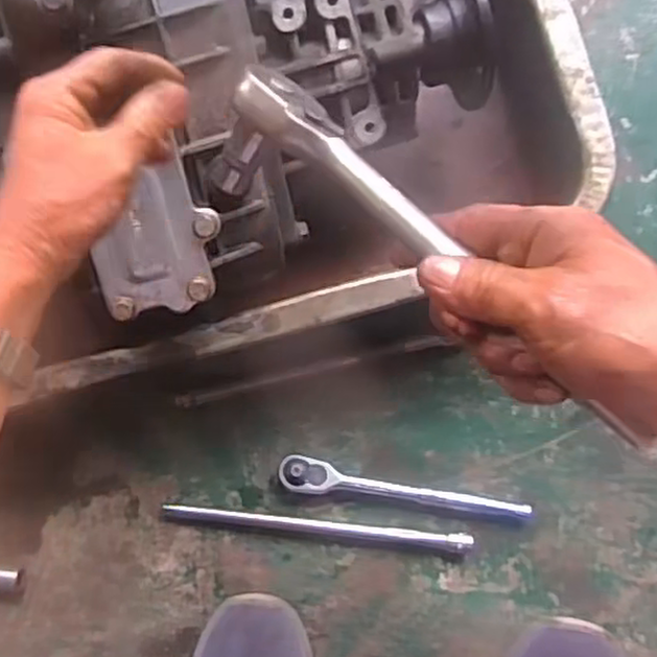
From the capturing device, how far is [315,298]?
52.3 centimetres

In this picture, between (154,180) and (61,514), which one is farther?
(61,514)

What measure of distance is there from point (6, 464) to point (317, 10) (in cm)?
44.5

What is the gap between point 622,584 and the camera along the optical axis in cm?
59.9

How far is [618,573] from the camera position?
1.969 ft

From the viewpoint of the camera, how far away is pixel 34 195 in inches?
12.36

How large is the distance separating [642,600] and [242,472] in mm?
321

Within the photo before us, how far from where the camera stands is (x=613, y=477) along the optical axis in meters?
0.62

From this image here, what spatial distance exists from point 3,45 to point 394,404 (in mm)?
396

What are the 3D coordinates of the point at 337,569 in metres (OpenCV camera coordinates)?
(0.004, 0.200, 0.600)

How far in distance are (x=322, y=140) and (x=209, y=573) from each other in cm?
40.1

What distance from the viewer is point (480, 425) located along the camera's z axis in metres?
0.62

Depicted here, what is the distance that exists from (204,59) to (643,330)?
0.32 m

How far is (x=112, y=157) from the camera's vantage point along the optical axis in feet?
1.08

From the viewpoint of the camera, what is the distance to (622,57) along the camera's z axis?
2.124 ft

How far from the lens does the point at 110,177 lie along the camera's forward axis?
323 millimetres

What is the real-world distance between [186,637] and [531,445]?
1.073 feet

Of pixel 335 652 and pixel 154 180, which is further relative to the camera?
pixel 335 652

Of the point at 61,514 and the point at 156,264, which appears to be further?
the point at 61,514

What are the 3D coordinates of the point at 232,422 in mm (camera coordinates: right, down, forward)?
(-86, 82, 619)

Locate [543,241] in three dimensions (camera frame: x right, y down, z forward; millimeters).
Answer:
(80, -33, 308)
